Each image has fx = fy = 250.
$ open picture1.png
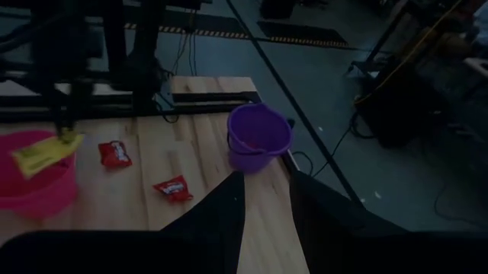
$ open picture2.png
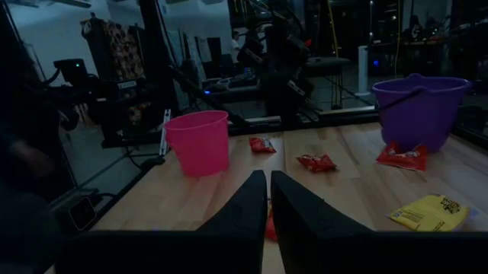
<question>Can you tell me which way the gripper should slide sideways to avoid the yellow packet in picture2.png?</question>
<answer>left</answer>
